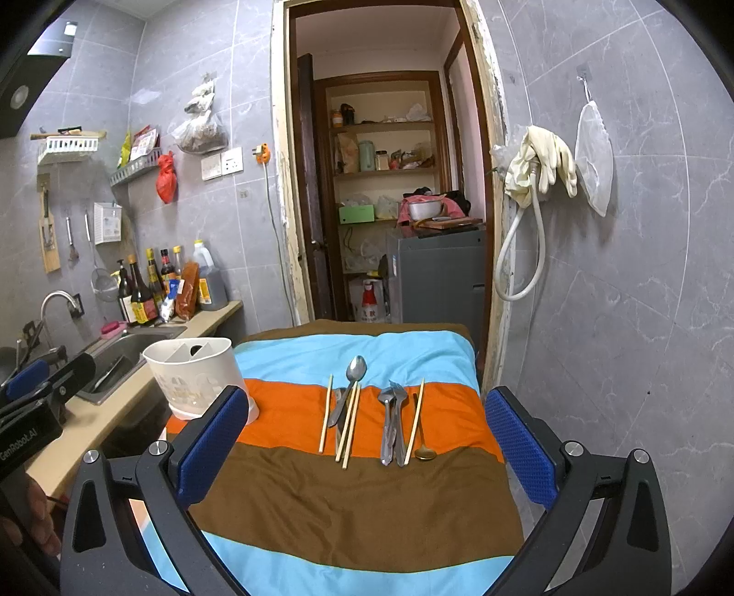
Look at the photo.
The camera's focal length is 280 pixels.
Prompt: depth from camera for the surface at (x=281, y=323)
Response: Approx. 1.001 meters

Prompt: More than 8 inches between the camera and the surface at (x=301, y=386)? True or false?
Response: True

